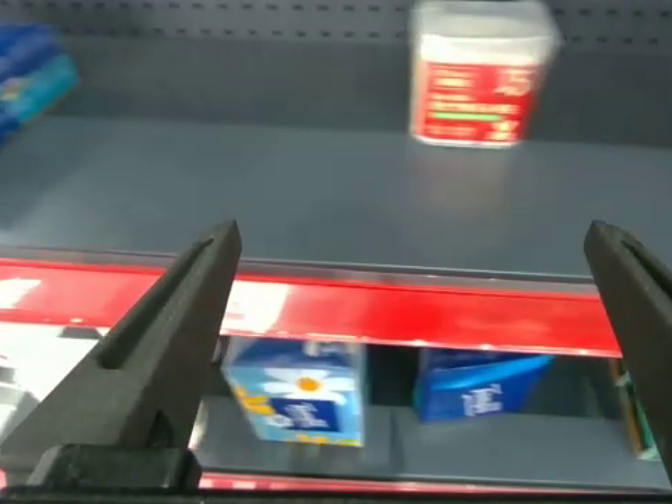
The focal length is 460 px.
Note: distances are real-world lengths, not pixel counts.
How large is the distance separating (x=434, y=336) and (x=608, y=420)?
1.618ft

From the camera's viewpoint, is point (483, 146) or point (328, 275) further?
point (483, 146)

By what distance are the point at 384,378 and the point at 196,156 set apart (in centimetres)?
44.3

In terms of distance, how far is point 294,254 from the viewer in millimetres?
284

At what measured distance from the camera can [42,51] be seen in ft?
1.299

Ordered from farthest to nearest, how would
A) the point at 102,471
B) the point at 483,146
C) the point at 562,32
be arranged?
the point at 562,32
the point at 483,146
the point at 102,471

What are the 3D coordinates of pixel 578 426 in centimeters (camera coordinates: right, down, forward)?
(33.4, 24.0, 60.5)

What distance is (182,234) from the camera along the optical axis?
30.0 centimetres

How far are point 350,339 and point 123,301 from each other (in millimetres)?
136

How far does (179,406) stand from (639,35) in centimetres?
53.0

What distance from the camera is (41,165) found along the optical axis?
1.163 ft

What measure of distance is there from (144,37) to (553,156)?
0.425m

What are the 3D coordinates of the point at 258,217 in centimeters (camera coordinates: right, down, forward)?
(-4.9, -2.2, 30.7)

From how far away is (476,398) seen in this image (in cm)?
57.3

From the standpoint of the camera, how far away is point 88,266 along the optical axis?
0.953ft

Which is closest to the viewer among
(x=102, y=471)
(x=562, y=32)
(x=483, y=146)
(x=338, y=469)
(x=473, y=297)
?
(x=102, y=471)

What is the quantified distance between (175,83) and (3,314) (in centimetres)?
24.0

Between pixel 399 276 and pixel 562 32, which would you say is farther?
pixel 562 32

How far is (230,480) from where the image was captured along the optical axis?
60.5 centimetres

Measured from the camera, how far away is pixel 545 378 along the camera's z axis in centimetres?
65.1

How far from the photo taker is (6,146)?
374mm

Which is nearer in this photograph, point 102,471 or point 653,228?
point 102,471

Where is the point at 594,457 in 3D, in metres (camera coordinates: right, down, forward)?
(0.342, 0.271, 0.580)
